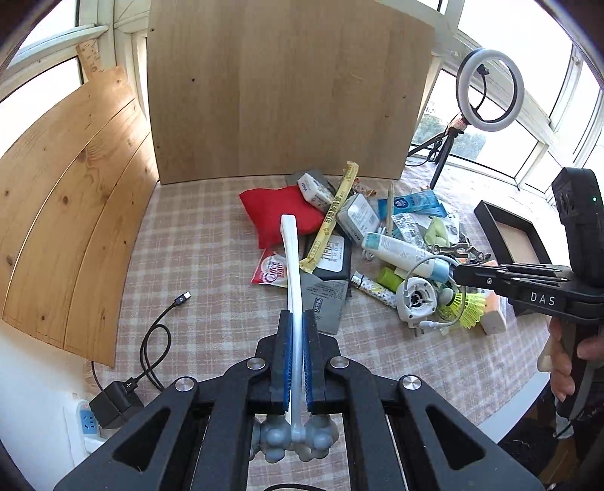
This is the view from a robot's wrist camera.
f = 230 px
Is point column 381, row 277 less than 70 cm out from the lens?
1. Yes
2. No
1
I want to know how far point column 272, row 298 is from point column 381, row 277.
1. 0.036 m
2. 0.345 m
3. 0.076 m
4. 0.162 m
4
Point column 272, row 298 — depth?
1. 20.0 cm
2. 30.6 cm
2
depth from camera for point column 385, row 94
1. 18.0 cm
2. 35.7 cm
2
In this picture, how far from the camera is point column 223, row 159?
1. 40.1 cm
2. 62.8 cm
1
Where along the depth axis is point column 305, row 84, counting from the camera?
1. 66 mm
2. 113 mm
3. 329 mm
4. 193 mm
3
